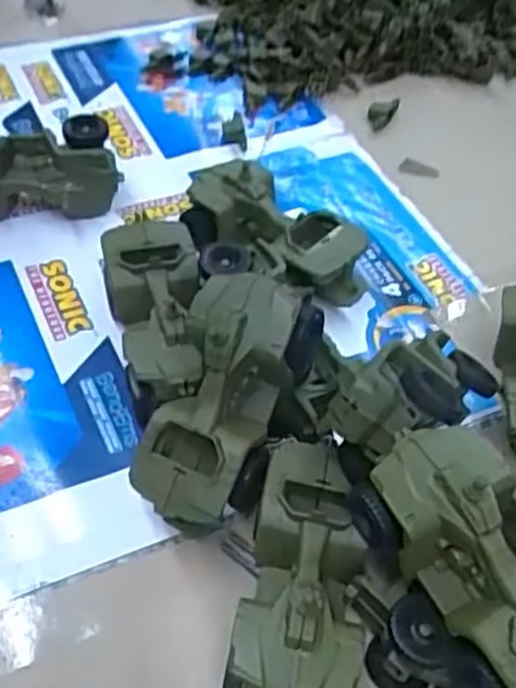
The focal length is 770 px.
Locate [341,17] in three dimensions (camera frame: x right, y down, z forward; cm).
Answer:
(10.0, -39.6, 96.2)

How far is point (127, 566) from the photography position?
21.45 inches

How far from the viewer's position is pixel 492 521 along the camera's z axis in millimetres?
428

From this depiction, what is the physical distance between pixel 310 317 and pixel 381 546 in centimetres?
16.6

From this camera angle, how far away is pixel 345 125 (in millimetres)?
917

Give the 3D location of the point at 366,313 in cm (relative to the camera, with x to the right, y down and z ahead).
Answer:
(10.1, -2.8, 72.6)

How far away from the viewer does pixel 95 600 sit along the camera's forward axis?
0.528 m

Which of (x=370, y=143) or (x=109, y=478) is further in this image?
(x=370, y=143)

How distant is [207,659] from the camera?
51.5 cm

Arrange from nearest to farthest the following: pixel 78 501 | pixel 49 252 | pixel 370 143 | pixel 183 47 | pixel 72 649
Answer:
pixel 72 649, pixel 78 501, pixel 49 252, pixel 370 143, pixel 183 47

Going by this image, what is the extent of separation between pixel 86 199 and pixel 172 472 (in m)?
0.335

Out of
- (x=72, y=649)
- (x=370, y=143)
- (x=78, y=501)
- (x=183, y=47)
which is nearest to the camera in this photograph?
(x=72, y=649)

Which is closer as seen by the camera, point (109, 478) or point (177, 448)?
point (177, 448)

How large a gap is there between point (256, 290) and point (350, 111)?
0.480m

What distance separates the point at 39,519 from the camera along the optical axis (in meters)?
0.559

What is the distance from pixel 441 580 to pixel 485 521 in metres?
0.056

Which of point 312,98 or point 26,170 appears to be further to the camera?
point 312,98

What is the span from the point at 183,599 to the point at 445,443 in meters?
0.214

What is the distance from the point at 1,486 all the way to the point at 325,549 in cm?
25.3

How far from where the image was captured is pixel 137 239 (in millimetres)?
666

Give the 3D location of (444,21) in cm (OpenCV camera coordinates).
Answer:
(23.6, -41.0, 101.3)

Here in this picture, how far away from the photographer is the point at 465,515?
430mm

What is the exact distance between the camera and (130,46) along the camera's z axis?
982 mm
